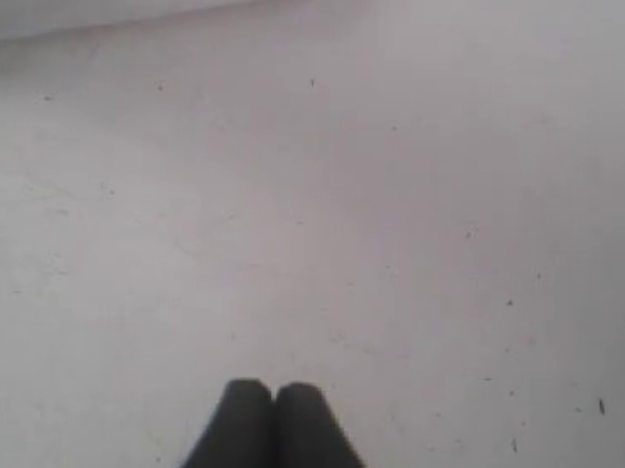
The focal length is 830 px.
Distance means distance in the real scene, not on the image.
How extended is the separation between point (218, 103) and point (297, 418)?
0.213 meters

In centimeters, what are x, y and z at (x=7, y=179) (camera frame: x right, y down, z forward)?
(-10.8, -1.9, 29.1)

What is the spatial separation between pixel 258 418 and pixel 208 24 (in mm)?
229

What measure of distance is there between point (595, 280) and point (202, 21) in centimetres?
17.3

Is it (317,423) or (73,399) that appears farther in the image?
(73,399)

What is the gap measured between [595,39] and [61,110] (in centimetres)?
20.1

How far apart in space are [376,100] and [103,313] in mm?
126

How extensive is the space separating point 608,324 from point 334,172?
0.371ft

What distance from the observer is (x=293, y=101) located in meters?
0.306

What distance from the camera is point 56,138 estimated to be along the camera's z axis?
29.5 cm

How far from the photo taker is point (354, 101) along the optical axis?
30.9cm

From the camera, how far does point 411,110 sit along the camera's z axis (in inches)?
12.22

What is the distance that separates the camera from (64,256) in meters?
0.290

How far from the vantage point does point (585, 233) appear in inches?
12.24

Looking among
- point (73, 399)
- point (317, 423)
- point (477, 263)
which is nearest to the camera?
point (317, 423)

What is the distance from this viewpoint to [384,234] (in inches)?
11.93

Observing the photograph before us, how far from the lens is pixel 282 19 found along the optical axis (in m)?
0.310

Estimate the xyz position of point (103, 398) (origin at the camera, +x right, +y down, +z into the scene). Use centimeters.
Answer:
(-7.2, 5.7, 28.5)

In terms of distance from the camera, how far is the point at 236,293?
0.294 meters

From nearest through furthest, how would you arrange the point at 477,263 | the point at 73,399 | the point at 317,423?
the point at 317,423
the point at 73,399
the point at 477,263

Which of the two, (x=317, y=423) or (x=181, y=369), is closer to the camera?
(x=317, y=423)

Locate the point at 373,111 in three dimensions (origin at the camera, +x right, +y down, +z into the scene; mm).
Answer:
(22, -45, 309)
